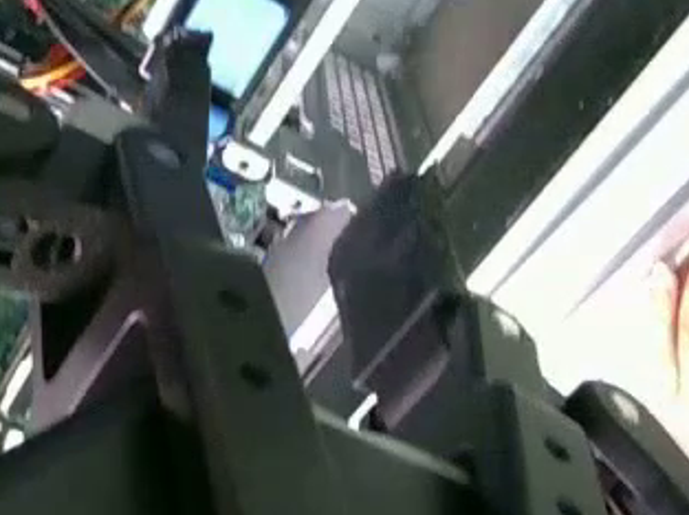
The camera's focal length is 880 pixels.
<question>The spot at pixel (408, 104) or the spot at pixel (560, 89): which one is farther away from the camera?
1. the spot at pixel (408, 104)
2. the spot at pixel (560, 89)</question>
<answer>1. the spot at pixel (408, 104)</answer>
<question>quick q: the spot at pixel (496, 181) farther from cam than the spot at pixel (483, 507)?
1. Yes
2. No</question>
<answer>1. Yes</answer>
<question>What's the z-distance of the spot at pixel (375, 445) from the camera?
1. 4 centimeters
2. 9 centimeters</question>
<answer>2. 9 centimeters</answer>
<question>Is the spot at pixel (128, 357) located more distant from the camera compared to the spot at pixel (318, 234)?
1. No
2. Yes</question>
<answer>1. No</answer>
